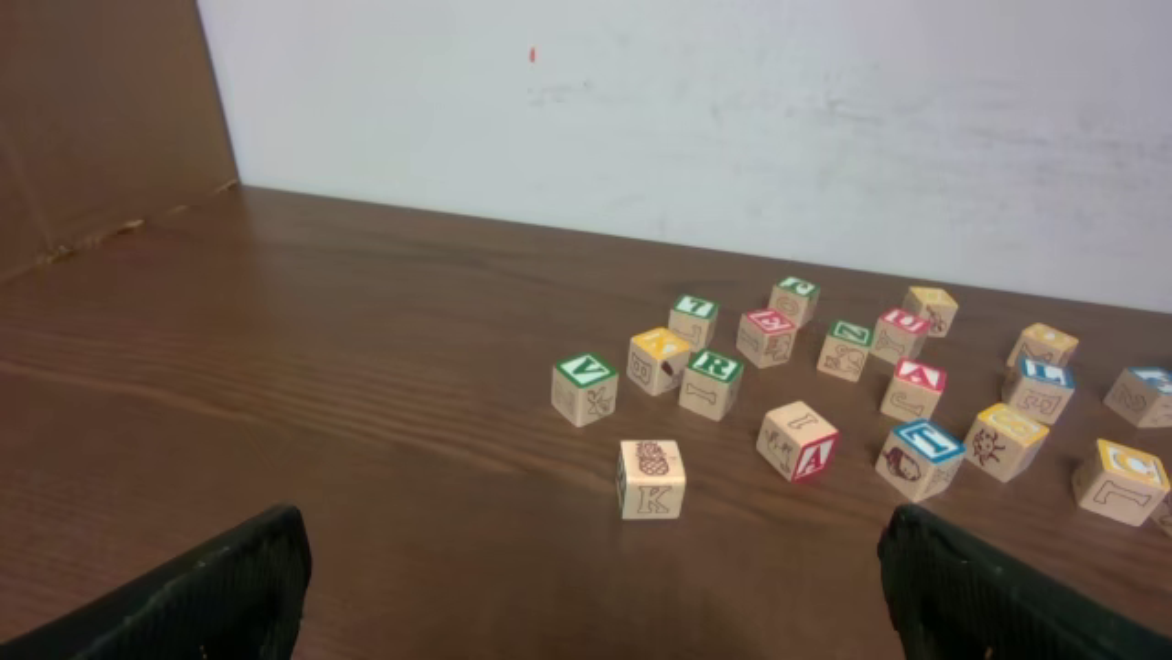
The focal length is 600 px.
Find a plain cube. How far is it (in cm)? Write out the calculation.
Pixel: (652, 479)
Edge pixels: (651, 440), (651, 519)
Apparent span = 519 - 440 = 79 px
Physical span ~ 4.0 cm
Distance from the camera = focal length * physical span / apparent span = 600 * 4.0 / 79 = 30.4 cm
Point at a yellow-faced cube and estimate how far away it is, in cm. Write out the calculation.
Pixel: (1121, 477)
Edge pixels: (1109, 515), (1133, 450)
Apparent span = sqrt((1133 - 1109)**2 + (515 - 450)**2) = 69 px
Physical span ~ 3.9 cm
Distance from the camera = focal length * physical span / apparent span = 600 * 3.9 / 69 = 33.9 cm
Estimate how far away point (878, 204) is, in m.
0.562
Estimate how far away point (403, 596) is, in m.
0.264
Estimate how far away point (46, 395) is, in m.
0.361
